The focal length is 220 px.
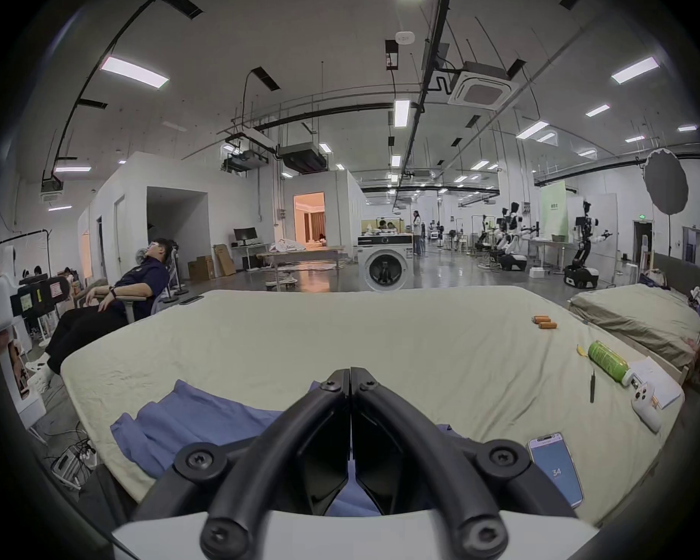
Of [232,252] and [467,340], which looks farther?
[232,252]

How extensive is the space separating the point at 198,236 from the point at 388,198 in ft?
22.508

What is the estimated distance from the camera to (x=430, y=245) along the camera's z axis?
25.491 feet

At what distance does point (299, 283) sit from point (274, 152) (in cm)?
450.6

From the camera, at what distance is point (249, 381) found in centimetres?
44.2

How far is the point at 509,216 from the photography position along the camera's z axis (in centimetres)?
401.2

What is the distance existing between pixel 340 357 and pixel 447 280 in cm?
361.0

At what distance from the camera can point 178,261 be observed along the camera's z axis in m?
5.242

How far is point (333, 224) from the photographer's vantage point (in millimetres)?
7173

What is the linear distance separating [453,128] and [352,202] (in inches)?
215.48

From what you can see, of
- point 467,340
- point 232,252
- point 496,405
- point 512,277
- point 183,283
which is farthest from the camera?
point 232,252

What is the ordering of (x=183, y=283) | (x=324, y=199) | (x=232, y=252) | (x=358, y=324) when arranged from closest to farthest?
(x=358, y=324)
(x=183, y=283)
(x=232, y=252)
(x=324, y=199)

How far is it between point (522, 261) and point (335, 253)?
425.8 centimetres

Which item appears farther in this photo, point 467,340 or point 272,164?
point 272,164

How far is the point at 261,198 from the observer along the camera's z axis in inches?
258.79

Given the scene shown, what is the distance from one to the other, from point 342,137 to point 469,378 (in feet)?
32.182

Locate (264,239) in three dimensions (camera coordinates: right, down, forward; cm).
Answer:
(-287.0, -133.6, 681.0)

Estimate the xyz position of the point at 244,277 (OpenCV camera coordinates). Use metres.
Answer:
(-2.649, -0.046, 4.993)

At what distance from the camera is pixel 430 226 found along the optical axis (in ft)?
25.286

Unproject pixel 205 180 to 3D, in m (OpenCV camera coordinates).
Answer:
(-3.919, -2.649, 4.563)

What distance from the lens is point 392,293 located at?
1.082 meters

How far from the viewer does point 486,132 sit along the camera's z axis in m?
5.522

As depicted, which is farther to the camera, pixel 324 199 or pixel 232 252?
pixel 324 199
